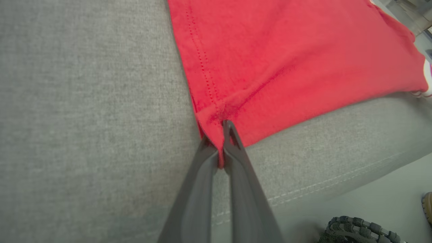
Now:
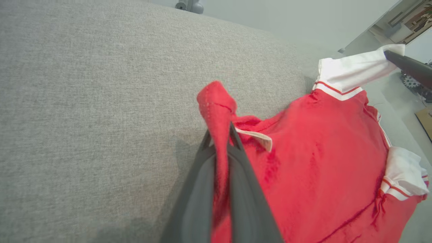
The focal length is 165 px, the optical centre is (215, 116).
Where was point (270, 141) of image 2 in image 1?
out of view
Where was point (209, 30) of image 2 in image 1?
out of view
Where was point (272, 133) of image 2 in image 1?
out of view
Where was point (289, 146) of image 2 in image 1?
out of view
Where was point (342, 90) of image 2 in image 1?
out of view
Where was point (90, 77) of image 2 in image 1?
out of view
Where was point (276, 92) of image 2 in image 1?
out of view
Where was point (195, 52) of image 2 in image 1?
out of view
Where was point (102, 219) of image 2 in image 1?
out of view
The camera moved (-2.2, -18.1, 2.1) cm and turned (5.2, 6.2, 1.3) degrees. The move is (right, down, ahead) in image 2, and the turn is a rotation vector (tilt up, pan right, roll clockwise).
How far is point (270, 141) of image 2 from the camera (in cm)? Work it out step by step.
Same point in image 1: out of view, so can't triangulate
Estimated depth: about 15.6 cm
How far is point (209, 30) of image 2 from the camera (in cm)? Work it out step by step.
Same point in image 1: out of view, so can't triangulate
Estimated depth: about 27.2 cm
